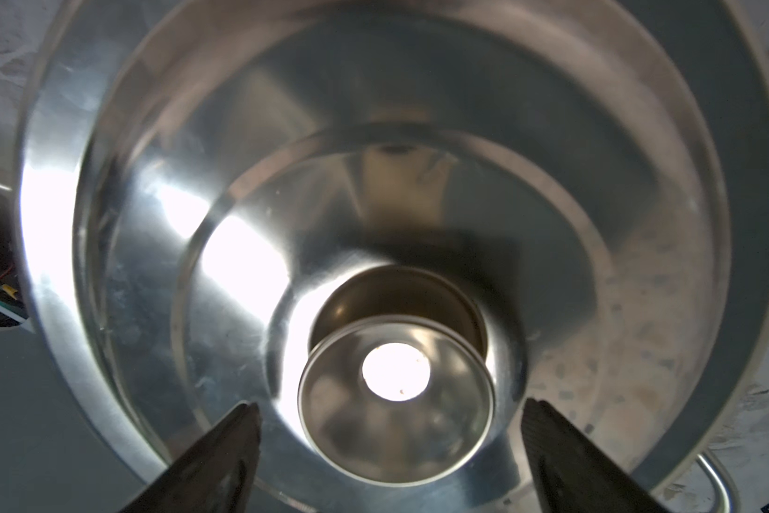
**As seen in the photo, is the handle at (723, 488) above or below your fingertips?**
Below.

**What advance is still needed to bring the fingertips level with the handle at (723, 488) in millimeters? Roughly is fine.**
About 10 mm.

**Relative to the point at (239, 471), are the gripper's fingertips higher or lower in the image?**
Higher.

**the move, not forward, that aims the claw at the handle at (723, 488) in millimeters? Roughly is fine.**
Right: 133 mm, down: 53 mm.

